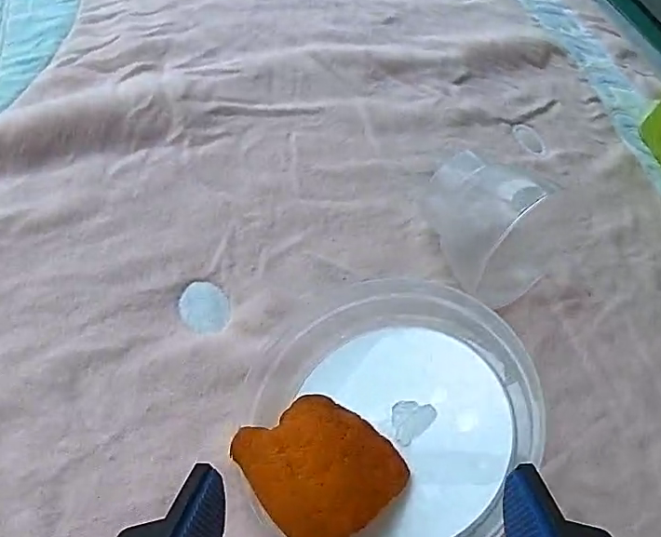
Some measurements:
**Question:** Would you say the orange peel near x=322, y=476 sits under 8 cm away from the camera? Write 1 for yes and 0 for no.
**Answer:** 0

**Question:** Camera distance of the pink blanket near x=176, y=117? Round it. Tell me briefly.
**Answer:** 25 cm from the camera.

**Question:** What distance is the surface at x=544, y=275 from the camera at? Round it. Tell me briefly.
**Answer:** About 27 cm.

**Question:** If you measured straight from the orange peel near x=322, y=476 to the surface at x=245, y=330 with a ruler, what would you get? Round it. Tell me briefly.
**Answer:** About 7 cm.

**Question:** Could you estimate how much farther the surface at x=366, y=173 is from the camera than the surface at x=245, y=330? Round it. Tell me briefly.
**Answer:** 6 cm behind.

**Question:** Compute the depth of the surface at x=398, y=490 in camera coordinates. Round it. Tell me briefly.
**Answer:** About 15 cm.

**Question:** does the surface at x=303, y=515 exceed 31 cm in distance from the camera
Write 1 for yes and 0 for no.
**Answer:** 0

